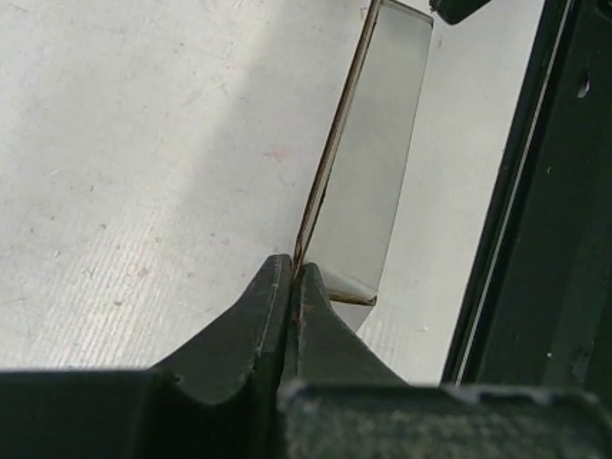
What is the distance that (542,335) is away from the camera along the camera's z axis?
1.040 feet

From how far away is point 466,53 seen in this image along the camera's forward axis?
1.088 feet

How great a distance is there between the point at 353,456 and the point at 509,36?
1.167 ft

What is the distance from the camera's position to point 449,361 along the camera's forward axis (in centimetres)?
30.7

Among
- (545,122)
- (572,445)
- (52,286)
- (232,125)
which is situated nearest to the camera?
(572,445)

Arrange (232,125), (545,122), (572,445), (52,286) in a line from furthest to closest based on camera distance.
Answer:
(545,122) > (232,125) > (52,286) > (572,445)

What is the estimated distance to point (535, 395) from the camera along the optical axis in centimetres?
3.3

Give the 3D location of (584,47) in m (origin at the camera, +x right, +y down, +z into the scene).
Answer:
(0.175, -0.115, 0.347)

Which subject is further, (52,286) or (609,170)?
(609,170)

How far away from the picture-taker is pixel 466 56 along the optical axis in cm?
33.2

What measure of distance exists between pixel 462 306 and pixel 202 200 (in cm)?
15.3

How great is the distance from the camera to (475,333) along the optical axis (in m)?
0.31

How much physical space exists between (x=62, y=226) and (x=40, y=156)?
3.8 centimetres

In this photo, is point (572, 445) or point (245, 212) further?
point (245, 212)

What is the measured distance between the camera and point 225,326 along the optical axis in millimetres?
98

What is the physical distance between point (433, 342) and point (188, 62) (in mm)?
202

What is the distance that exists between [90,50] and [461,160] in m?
0.21

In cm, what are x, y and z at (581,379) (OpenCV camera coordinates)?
(15.6, 8.5, 31.7)

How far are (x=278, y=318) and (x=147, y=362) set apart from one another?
19.9cm

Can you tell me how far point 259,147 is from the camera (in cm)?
30.3

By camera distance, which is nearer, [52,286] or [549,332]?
[52,286]

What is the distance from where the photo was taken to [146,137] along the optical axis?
0.29 metres

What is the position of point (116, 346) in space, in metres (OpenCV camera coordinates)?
(-0.093, 0.057, 0.279)
